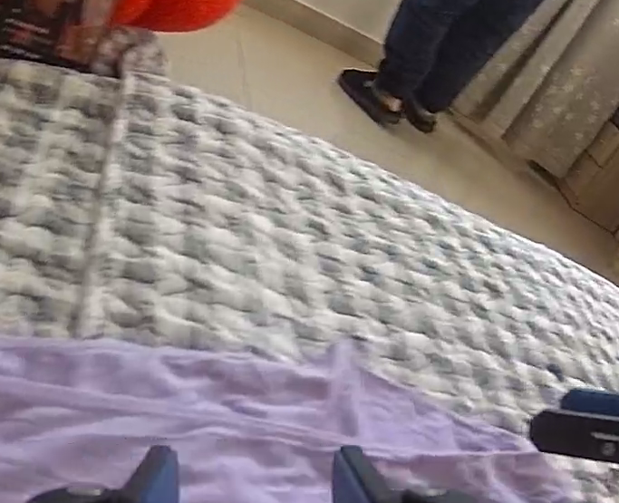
**In this picture, how far from the camera is the point at (505, 336)? Measure in metres. Just the number.**
0.45

**Which object, the point at (236, 393) or the point at (613, 63), has more distance to the camera?**
point at (613, 63)

**When you look at this picture and think about how far things are from the camera, which would you say is nearer, the point at (612, 89) or the point at (95, 122)?**
point at (95, 122)

**Measure the straight-line distance from the point at (612, 89) to the point at (613, 63). Measure in metres. Just the number.**
0.10

**Where along the depth axis is the point at (533, 134), counting from the camera? Measure in metres. Just the number.**
2.49

**Give the depth of the point at (478, 104) relative to the camera. Measure in metres. Just the number.**
2.41

